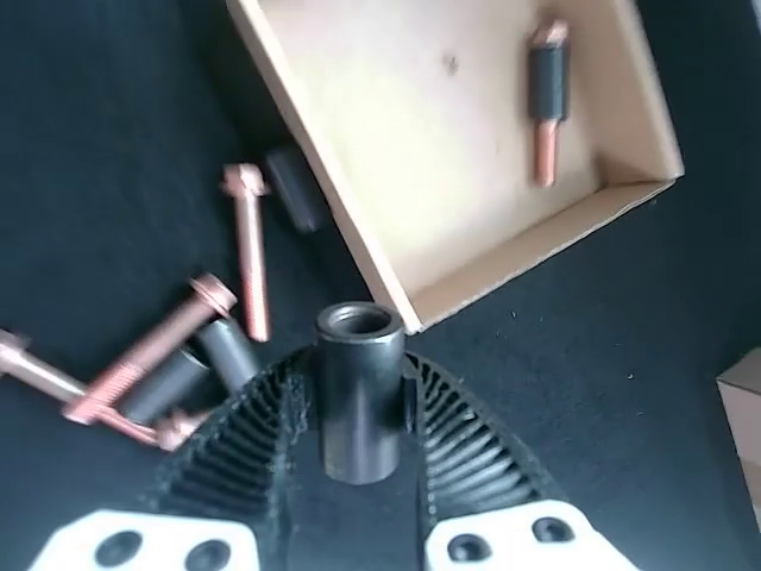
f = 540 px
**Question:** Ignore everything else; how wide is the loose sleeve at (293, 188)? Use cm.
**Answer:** approximately 1.6 cm

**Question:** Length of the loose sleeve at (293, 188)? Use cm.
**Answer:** approximately 3.8 cm

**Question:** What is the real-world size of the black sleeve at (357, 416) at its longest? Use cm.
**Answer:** approximately 4.2 cm

